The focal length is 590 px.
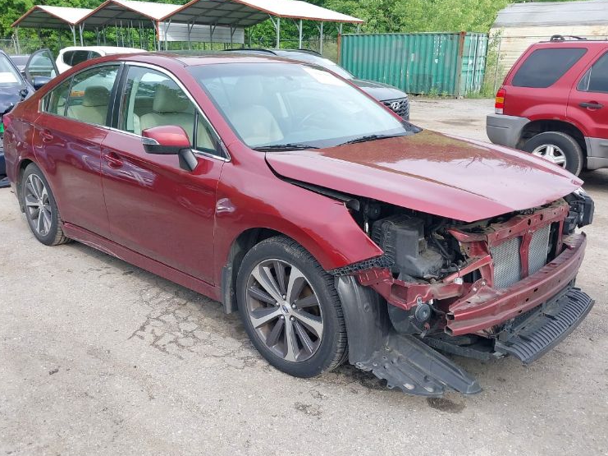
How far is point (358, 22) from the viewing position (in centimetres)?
2281

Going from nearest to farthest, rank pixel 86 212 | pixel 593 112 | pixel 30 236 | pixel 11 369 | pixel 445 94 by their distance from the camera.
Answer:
1. pixel 11 369
2. pixel 86 212
3. pixel 30 236
4. pixel 593 112
5. pixel 445 94

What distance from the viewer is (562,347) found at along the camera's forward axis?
3710mm

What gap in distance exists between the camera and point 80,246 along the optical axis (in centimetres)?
556

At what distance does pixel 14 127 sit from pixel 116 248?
204cm

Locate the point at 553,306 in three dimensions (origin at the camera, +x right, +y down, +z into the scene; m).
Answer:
(1.43, 0.45, 3.39)

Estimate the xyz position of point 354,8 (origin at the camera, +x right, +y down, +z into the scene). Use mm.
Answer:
(2872, -12606, 34145)

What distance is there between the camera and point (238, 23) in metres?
25.7

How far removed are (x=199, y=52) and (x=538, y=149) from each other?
17.1ft

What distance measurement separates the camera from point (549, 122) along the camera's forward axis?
7.87 meters

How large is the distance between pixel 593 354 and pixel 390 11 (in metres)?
31.8

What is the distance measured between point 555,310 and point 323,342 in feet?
4.49

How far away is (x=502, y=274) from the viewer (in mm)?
3119

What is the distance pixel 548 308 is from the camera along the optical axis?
11.0ft

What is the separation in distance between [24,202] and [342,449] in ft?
14.1

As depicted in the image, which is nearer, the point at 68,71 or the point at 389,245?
the point at 389,245

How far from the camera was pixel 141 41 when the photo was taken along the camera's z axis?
104ft

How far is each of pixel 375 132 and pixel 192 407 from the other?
2163 mm

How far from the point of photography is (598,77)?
7380 mm

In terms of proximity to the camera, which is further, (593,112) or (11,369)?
(593,112)

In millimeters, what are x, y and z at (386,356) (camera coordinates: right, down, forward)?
(421, 662, 3018)

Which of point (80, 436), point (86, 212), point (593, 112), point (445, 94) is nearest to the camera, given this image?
point (80, 436)
